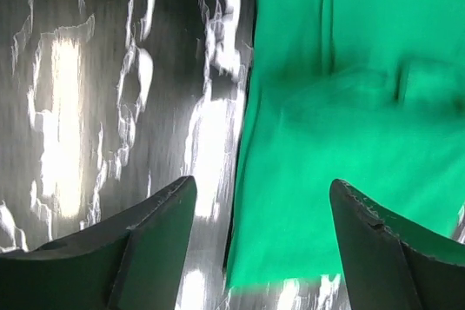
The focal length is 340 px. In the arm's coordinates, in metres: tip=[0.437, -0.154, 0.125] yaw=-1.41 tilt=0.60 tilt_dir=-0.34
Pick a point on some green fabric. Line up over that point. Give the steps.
Green fabric: at (388, 29)
Where the gripper would land: (217, 117)
Error right in the image ≈ 0.133 m
Error up in the image ≈ 0.063 m
Image right, in the arm's axes = (cos(yaw), sin(yaw)) = (cos(-1.41), sin(-1.41)) = (0.160, -0.987)
Image up, in the arm's axes = (-sin(yaw), cos(yaw)) = (0.987, 0.160)
Move = error right × image right + error up × image up = 0.133 × (0.160, -0.987) + 0.063 × (0.987, 0.160) = (0.083, -0.121) m
Goal = tip + move = (0.437, -0.154) + (0.083, -0.121) = (0.520, -0.275) m
Distance to move = √(0.083² + (-0.121)²) = 0.147 m
Lined up to begin with (within 0.02 m)? 0.147 ≥ 0.02, so no
